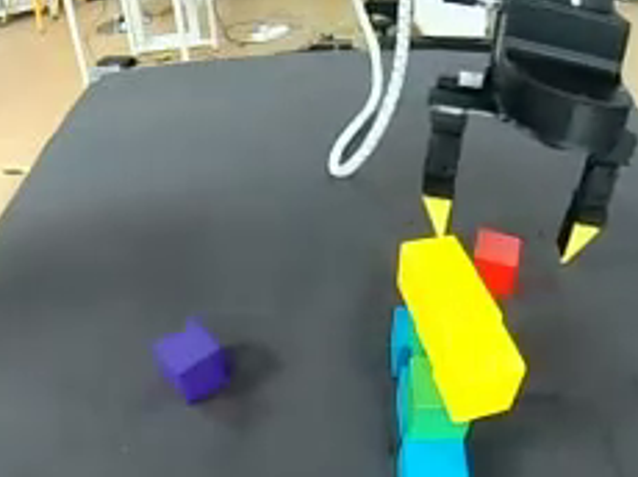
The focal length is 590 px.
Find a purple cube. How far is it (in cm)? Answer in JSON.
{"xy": [192, 359], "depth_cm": 32.9}
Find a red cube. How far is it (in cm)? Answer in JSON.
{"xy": [495, 250], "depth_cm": 37.6}
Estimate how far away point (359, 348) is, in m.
0.363
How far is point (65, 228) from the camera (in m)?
0.479
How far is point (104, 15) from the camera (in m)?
3.351
